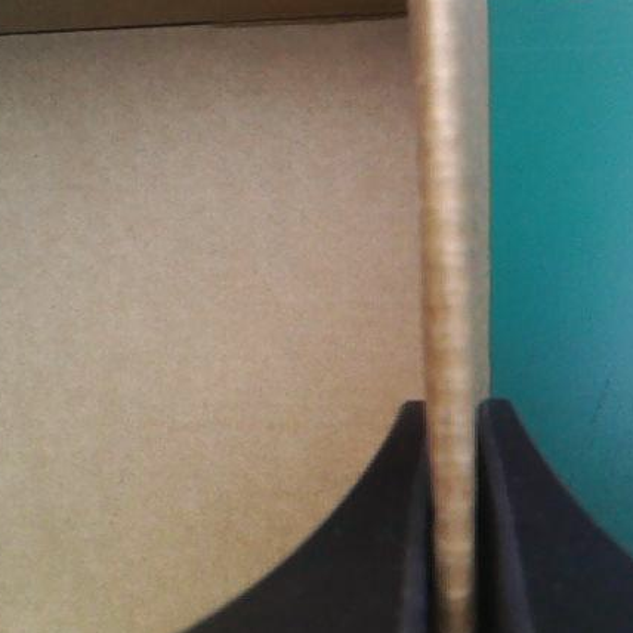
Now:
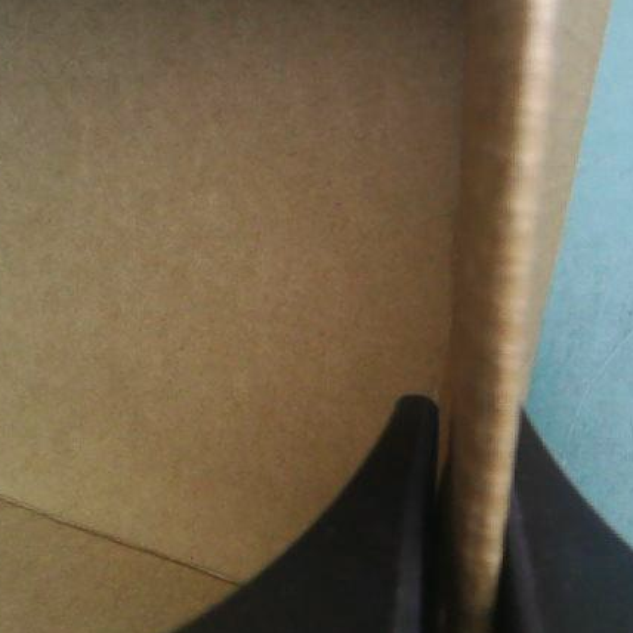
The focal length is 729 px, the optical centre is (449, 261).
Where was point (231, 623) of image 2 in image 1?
on the gripper
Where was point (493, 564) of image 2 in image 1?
on the gripper
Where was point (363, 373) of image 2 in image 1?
hidden
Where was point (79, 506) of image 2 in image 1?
out of view
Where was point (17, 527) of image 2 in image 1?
out of view
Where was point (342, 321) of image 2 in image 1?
hidden
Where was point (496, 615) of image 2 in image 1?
on the gripper
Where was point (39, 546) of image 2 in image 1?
out of view
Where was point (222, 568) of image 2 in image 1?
out of view
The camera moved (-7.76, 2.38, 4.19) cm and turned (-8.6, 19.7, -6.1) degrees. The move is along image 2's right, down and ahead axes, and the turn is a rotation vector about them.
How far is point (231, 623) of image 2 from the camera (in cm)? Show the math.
Same point in image 1: it moves with the camera, so can't triangulate
Estimated depth ≈ 6.2 cm
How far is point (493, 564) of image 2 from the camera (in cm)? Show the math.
Same point in image 1: it moves with the camera, so can't triangulate
Estimated depth ≈ 8.6 cm
